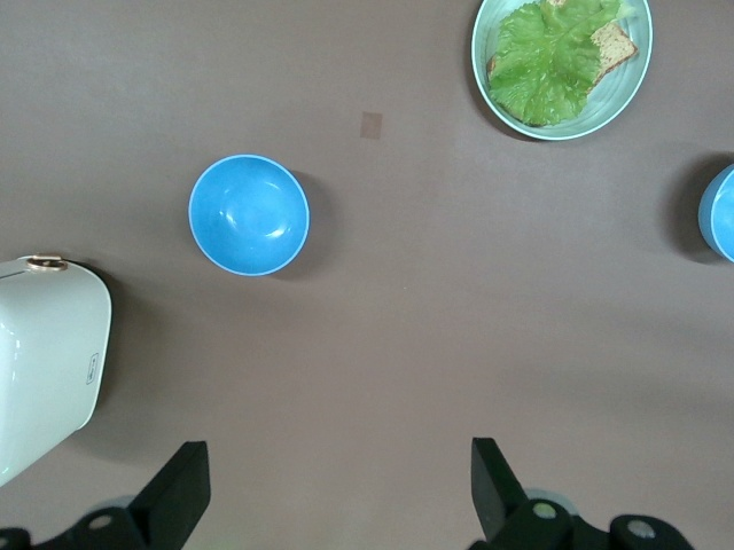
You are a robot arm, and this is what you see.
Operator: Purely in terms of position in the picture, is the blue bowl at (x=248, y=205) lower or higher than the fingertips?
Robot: In the picture, the blue bowl at (x=248, y=205) appears higher than the fingertips.
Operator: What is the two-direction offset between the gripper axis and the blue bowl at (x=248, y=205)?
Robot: Shift 13.9 cm left and 11.9 cm up.
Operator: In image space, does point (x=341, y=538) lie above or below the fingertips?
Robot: In the picture, point (x=341, y=538) is below the fingertips.
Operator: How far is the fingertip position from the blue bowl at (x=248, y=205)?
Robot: Around 42.9 cm to the blue bowl at (x=248, y=205).
